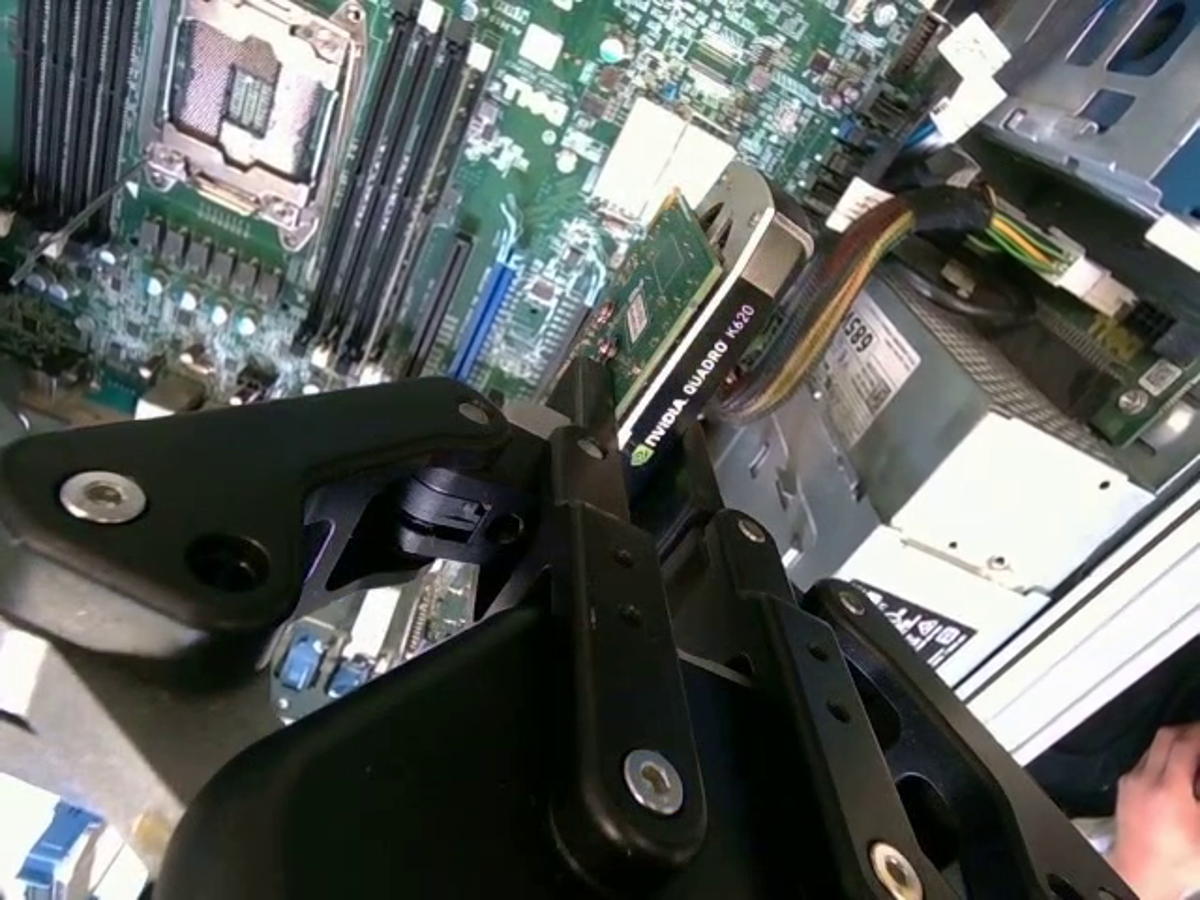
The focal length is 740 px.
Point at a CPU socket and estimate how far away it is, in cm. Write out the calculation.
Pixel: (259, 74)
Edges: (160, 92), (347, 131)
Apparent span = √((347 − 160)² + (131 − 92)²) = 191 px
Real span ≈ 7.3 cm
Depth = focal length × real span ÷ apparent span = 740 × 7.3 ÷ 191 = 28.3 cm
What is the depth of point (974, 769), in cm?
8.9
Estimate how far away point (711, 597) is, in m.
0.11
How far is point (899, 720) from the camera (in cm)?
10.1
